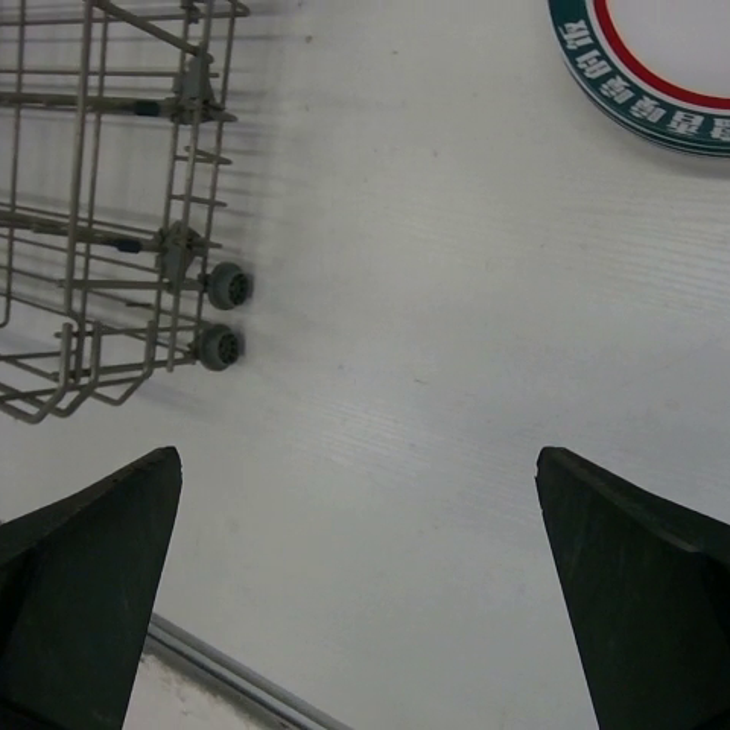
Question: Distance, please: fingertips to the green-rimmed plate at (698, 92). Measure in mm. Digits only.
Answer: 280

